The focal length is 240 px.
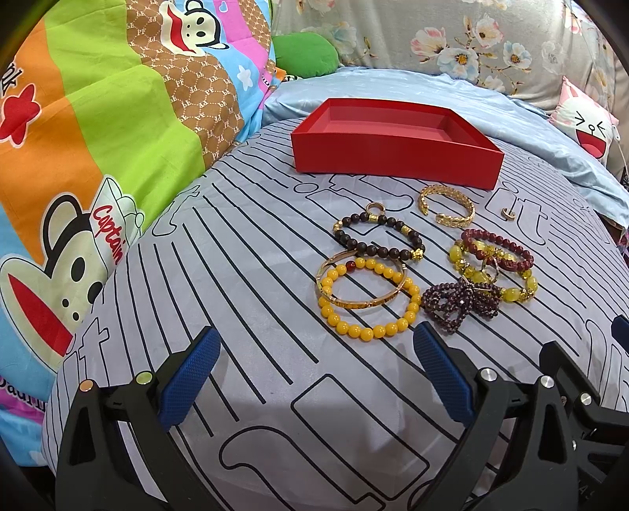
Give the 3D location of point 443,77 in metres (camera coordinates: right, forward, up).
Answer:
(0.615, 0.793, 0.846)

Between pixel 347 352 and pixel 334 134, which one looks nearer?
pixel 347 352

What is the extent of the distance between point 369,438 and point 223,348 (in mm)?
99

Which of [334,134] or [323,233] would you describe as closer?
[323,233]

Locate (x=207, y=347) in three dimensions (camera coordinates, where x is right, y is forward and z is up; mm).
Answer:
(-51, 102, -44)

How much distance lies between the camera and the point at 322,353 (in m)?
0.13

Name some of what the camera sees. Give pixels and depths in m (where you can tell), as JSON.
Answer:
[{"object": "gold bangle", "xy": [362, 283]}, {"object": "bracelets", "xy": [417, 254]}, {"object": "striped bedsheet", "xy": [236, 275], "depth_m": 0.175}]

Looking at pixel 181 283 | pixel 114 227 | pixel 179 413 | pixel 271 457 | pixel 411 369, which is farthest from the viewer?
pixel 114 227

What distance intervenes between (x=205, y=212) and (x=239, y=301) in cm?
12.5

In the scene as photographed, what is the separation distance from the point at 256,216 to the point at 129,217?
168mm

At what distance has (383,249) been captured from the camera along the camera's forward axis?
0.17m

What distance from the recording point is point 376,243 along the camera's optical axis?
0.19 m

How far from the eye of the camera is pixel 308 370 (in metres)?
0.12

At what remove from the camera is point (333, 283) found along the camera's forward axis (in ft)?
0.54

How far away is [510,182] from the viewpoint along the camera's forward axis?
0.24 metres

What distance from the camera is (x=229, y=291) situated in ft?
0.54

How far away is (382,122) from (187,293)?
439mm

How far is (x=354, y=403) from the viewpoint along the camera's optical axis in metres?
0.11
